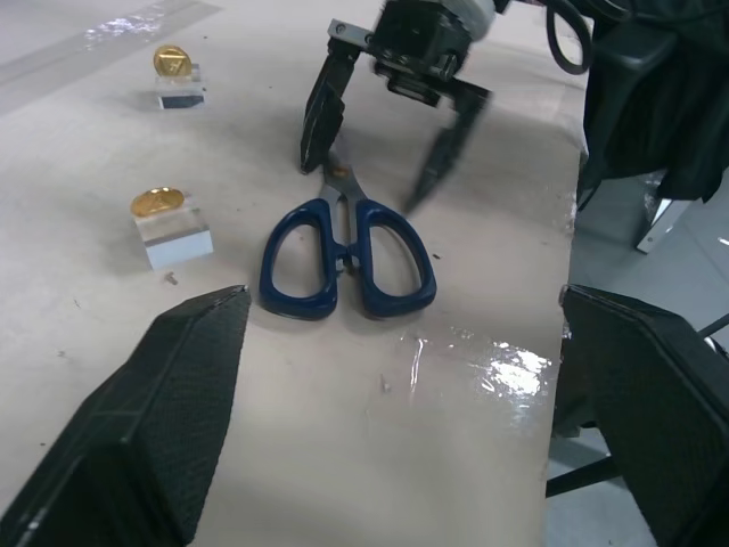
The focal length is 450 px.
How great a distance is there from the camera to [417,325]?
0.207 m

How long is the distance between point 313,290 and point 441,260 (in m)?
0.070

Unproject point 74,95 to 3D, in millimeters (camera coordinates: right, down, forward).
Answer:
(-197, -123, 300)

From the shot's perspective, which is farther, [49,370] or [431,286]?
[431,286]

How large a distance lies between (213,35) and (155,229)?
0.262 m

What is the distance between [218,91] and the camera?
324 millimetres

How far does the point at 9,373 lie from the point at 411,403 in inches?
6.08

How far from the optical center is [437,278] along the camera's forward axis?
0.746 ft

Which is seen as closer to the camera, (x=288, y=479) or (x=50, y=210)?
(x=288, y=479)

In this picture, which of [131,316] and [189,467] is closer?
[189,467]

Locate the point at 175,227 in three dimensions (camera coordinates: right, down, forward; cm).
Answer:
(-9.0, -2.3, 21.4)

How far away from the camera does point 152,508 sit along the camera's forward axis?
0.198 ft

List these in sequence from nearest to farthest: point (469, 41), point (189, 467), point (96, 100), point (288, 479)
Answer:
point (189, 467) → point (288, 479) → point (469, 41) → point (96, 100)

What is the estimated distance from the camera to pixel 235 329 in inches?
3.64

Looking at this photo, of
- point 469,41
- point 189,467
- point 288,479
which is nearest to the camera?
point 189,467

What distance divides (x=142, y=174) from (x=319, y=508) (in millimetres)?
203

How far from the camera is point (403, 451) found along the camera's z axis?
0.549ft

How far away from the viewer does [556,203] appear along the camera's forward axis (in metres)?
0.284

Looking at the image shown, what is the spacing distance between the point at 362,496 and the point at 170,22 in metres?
0.429

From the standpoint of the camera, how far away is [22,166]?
24.5 centimetres

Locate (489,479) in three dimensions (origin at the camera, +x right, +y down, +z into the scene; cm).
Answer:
(4.6, 7.5, 16.5)

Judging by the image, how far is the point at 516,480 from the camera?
166 millimetres

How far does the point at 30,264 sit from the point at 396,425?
0.178 meters
